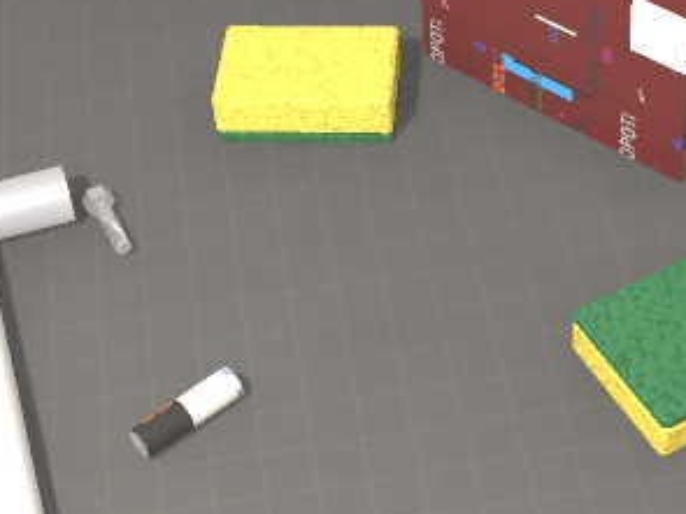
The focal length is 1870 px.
Of the spot at (108, 170) and the spot at (656, 429), the lower depth value goes to the spot at (656, 429).
The estimated depth of the spot at (33, 277) from the camera is 871 millimeters.
From the lens, the spot at (49, 375) is about 830 millimeters away.
The scene depth at the spot at (603, 375) is 797 millimeters.
From where the picture was taken, the spot at (461, 50) is about 931 millimeters away.
